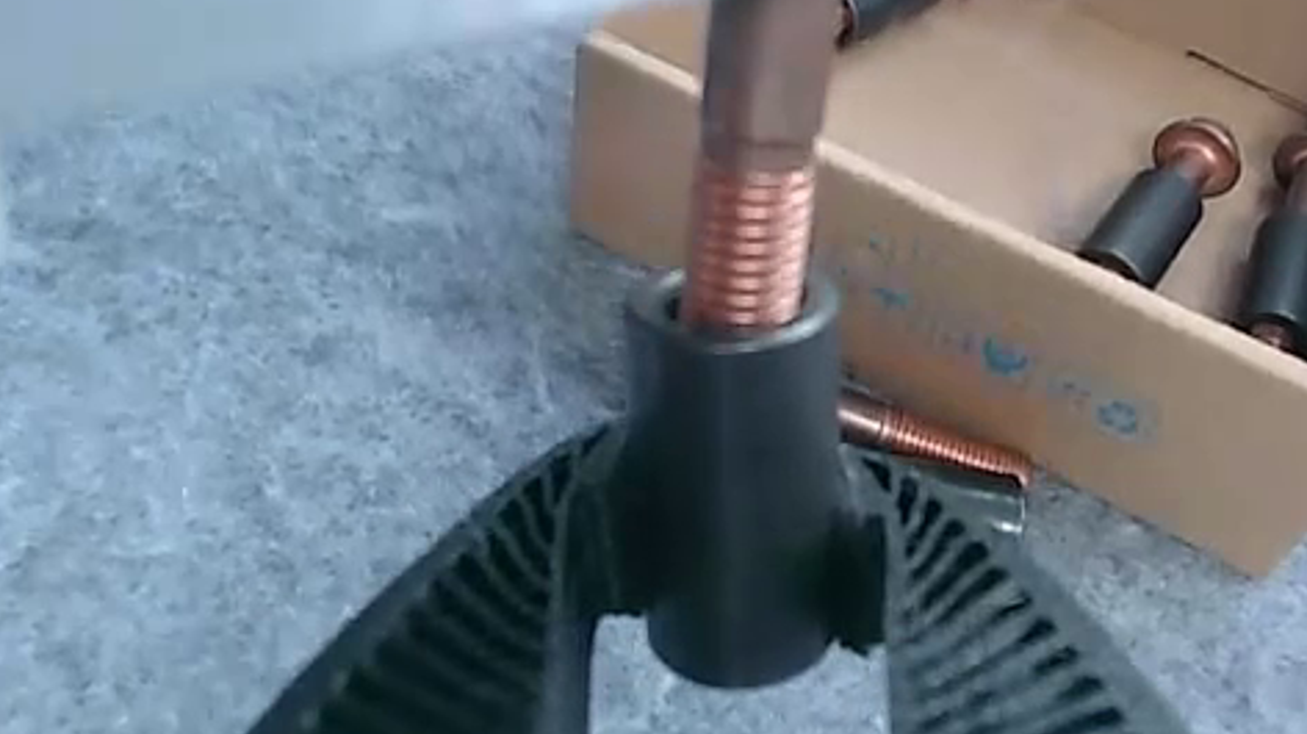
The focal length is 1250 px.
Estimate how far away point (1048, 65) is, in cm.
32.5
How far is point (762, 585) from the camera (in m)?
0.11
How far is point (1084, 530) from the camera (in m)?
0.23
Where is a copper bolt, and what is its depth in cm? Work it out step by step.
Location: (1197, 145)
Opposite edges: (1165, 129), (1239, 177)
Span in the image = sqrt((1239 - 1165)**2 + (177 - 129)**2) = 88 px
Physical span ~ 2.0 cm
Depth = focal length * physical span / span in the image = 1250 * 2.0 / 88 = 28.4 cm
